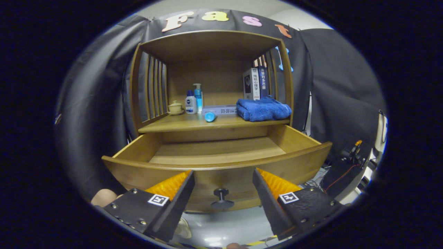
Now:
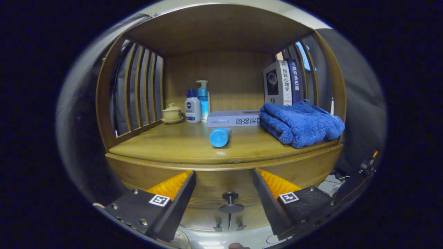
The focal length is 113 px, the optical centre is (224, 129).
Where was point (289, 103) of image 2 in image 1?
[258, 98]
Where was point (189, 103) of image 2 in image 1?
[188, 100]
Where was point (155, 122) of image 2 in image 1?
[163, 114]
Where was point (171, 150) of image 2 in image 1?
[183, 124]
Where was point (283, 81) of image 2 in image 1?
[253, 83]
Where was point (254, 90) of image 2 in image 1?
[236, 89]
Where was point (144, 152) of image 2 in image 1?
[166, 127]
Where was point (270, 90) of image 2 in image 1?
[246, 89]
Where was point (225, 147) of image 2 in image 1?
[213, 121]
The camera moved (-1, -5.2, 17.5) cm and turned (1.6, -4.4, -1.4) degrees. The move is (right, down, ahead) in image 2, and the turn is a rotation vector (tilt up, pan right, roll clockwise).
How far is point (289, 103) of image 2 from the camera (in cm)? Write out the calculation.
Match in image 1: (258, 98)
Lens distortion: too large to triangulate
Estimated depth ~ 31.3 cm
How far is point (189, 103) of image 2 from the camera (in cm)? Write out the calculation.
Match in image 1: (188, 100)
Lens distortion: too large to triangulate
Estimated depth ~ 38.0 cm
